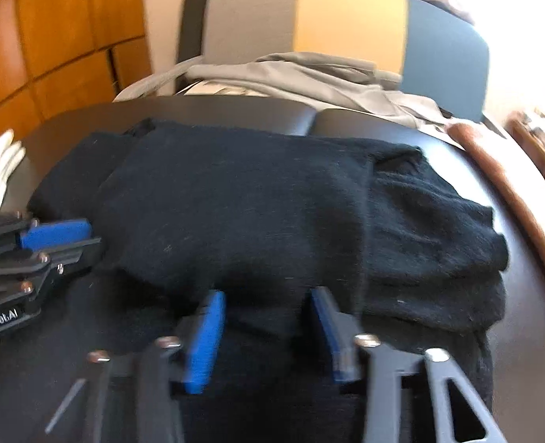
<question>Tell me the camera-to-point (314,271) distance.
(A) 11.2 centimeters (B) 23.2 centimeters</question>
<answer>A</answer>
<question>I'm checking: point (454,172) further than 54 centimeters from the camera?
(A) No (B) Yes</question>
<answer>A</answer>
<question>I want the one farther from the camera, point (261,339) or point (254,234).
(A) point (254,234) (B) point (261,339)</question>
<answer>A</answer>
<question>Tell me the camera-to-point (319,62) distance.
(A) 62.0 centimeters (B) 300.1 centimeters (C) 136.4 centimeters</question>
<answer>A</answer>
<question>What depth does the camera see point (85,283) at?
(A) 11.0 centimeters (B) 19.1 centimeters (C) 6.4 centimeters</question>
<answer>A</answer>
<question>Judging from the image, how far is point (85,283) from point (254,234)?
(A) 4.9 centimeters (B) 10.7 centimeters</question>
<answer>B</answer>
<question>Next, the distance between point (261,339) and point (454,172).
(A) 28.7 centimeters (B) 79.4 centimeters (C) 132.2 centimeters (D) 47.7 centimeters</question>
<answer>A</answer>
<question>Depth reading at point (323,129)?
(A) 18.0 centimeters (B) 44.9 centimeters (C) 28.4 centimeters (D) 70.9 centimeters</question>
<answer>C</answer>
